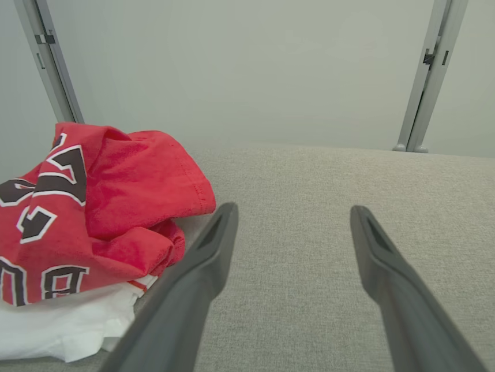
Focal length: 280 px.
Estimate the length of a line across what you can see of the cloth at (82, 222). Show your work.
Physical size ~ 19.8 cm
Endpoints: (0, 297), (175, 140)
Size in pixels = sqrt((175 - 0)**2 + (297 - 140)**2) = 235 px
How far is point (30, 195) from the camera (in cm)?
18.7
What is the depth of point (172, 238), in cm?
26.3
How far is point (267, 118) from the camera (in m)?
0.82
